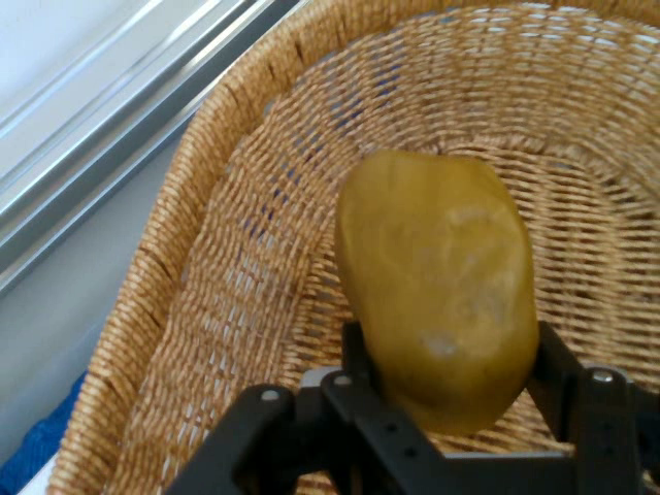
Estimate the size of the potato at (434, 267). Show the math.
Actual span ≈ 7.5 cm
Endpoints: (425, 155), (449, 432)
Span in the image = √((449 - 425)² + (432 - 155)²) = 278 px
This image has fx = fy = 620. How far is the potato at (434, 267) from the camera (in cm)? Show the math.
Depth = focal length × actual span / span in the image = 620 × 7.5 / 278 = 16.7 cm
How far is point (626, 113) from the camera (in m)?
0.278
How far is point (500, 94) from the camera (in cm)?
29.5
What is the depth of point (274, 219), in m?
0.275
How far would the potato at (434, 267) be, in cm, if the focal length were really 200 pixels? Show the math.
Depth = focal length × actual span / span in the image = 200 × 7.5 / 278 = 5.4 cm
